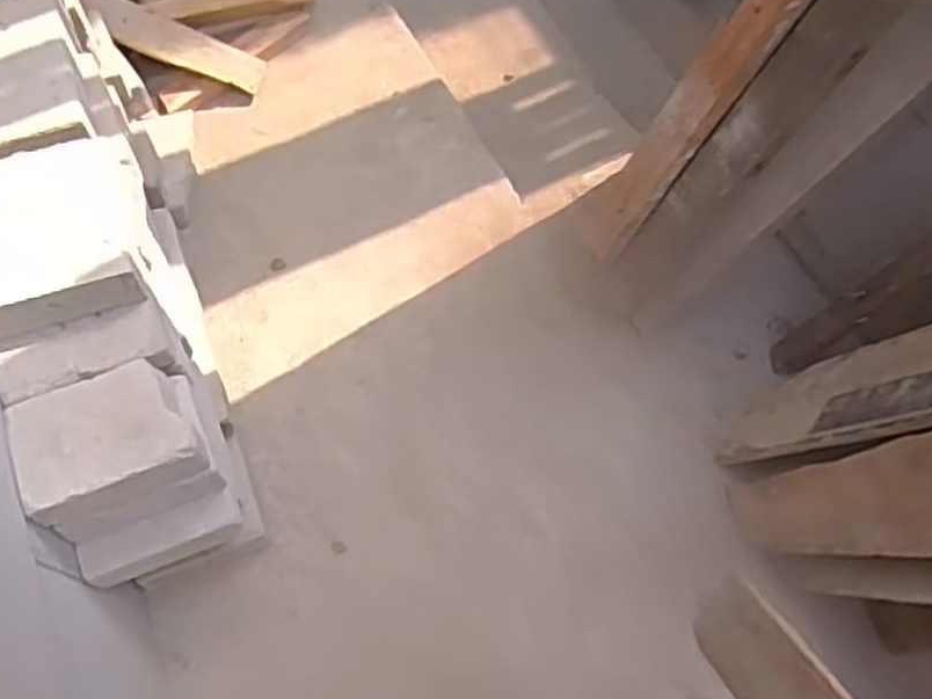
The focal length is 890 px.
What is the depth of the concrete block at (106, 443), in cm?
104.1
